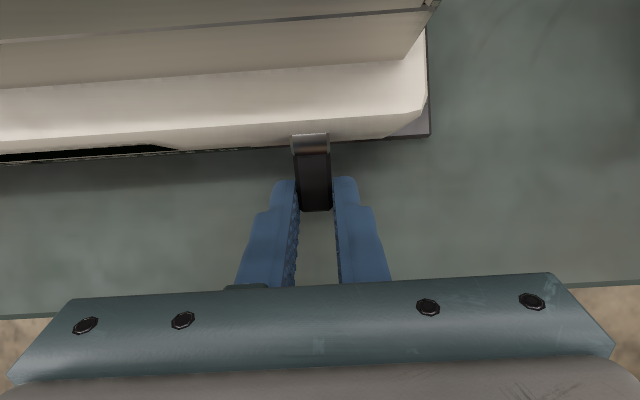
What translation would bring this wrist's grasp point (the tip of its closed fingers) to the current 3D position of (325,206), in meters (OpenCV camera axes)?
(0.005, 0.005, -0.009)

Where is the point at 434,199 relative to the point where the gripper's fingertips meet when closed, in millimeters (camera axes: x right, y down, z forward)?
(65, 1, 24)

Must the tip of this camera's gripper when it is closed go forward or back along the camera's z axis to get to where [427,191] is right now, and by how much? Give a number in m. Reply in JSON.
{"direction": "forward", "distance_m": 0.023}

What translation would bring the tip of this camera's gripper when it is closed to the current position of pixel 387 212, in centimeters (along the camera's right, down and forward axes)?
(3.9, 0.9, 2.5)

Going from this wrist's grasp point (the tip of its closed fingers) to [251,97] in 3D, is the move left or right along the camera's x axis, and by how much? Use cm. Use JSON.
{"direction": "left", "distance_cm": 2.2}

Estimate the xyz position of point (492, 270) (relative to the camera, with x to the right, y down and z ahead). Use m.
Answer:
(0.096, 0.039, 0.190)

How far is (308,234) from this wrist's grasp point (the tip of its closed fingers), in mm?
34

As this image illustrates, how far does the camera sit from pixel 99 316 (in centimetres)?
7.3

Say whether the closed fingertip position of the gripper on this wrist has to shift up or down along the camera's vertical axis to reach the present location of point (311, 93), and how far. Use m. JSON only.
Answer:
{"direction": "up", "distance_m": 0.035}

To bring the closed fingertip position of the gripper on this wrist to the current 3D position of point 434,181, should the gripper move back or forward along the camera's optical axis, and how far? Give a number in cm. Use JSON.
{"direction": "forward", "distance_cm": 2.3}

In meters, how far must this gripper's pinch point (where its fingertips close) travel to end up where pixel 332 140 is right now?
0.03

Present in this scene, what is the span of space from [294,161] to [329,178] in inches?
0.67

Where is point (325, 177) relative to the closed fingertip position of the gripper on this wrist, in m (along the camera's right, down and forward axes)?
(0.004, -0.008, -0.016)

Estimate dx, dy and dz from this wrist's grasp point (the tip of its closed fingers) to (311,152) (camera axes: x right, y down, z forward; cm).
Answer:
(-0.1, -1.8, -2.4)

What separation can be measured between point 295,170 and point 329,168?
15 mm

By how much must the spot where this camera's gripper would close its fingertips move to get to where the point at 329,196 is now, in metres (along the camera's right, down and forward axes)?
(0.006, 0.000, -0.011)

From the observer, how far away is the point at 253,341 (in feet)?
0.21

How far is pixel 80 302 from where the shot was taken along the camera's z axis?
0.08 meters

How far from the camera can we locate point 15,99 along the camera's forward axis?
11.9 cm

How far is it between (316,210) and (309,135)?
3.7 centimetres
